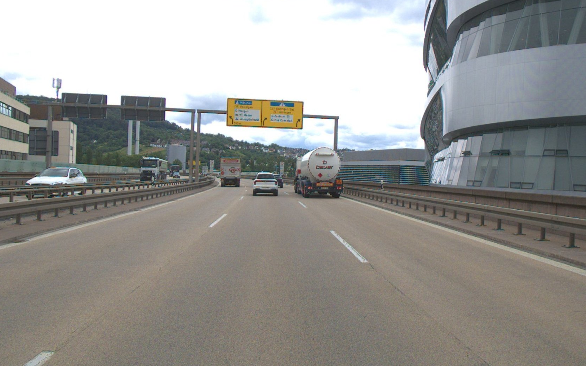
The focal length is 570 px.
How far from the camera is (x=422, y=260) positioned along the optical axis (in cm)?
1072

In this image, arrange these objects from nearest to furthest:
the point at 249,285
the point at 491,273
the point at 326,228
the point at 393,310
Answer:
1. the point at 393,310
2. the point at 249,285
3. the point at 491,273
4. the point at 326,228

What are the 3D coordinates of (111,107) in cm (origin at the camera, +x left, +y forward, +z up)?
(1879, 5848, 744)

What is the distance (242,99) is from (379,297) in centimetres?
5331

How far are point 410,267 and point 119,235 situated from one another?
7.78m

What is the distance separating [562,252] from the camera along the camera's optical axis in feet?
37.3

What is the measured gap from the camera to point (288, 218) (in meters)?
20.5

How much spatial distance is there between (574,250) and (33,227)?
12.9 m

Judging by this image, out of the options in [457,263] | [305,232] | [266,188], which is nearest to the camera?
[457,263]

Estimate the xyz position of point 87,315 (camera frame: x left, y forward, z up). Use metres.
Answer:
(2.26, 6.24, -1.39)

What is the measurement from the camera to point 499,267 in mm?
9940

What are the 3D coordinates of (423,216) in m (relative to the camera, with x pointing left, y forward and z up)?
(-4.92, 21.40, -1.20)

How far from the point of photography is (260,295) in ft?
24.6

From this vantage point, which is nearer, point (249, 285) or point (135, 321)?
point (135, 321)

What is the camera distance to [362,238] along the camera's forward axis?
14282mm

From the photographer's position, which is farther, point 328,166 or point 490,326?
point 328,166

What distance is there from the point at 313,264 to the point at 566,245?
5963mm

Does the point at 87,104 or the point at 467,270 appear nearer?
the point at 467,270

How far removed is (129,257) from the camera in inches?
418

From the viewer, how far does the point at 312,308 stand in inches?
263

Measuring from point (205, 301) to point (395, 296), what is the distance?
2461mm

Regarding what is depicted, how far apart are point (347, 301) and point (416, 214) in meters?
15.9

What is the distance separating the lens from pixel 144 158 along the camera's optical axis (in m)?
77.4
